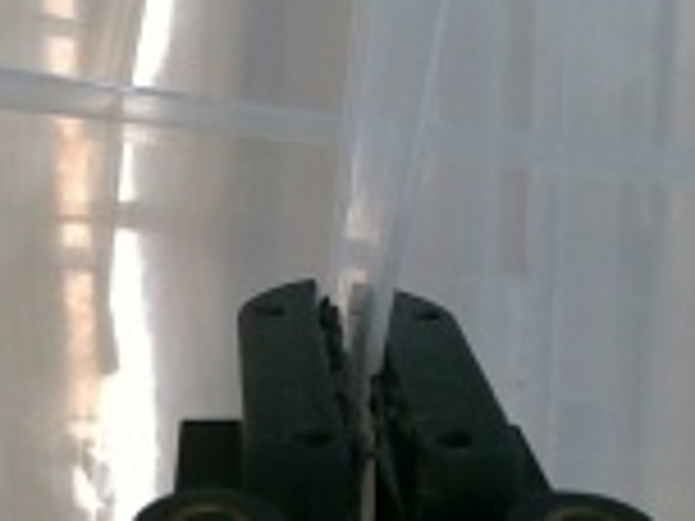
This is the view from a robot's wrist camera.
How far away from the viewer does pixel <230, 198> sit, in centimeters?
Approximately 29.4 cm.
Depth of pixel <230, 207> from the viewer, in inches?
Approximately 11.6 in.
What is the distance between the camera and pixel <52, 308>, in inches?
Approximately 10.9 in.
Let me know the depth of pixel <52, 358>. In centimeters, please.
Approximately 27.6 cm.
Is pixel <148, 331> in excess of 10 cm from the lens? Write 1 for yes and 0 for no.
1
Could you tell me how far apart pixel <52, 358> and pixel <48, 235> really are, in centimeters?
Approximately 3.5 cm.
